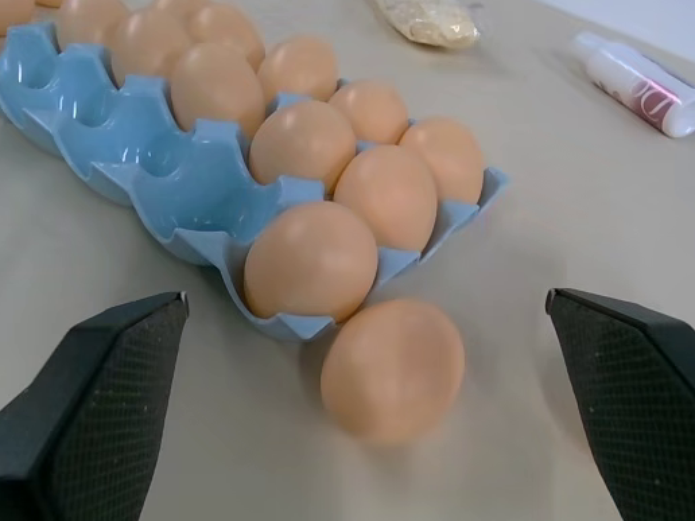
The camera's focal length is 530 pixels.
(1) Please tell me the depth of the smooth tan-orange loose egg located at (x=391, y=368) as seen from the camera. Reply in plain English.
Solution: The smooth tan-orange loose egg located at (x=391, y=368) has a depth from the camera of 14.4 cm.
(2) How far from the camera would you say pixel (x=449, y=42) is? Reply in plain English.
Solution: In camera coordinates, pixel (x=449, y=42) has a depth of 42.1 cm.
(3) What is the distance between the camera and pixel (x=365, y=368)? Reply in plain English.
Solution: The depth of pixel (x=365, y=368) is 14.3 cm.
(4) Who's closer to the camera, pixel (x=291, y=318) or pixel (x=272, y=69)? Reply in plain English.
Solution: Comparing how far pixel (x=291, y=318) and pixel (x=272, y=69) are from the camera, the nearer is pixel (x=291, y=318).
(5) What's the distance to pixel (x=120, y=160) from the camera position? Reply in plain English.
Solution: Looking through the camera, pixel (x=120, y=160) is about 22.7 cm away.
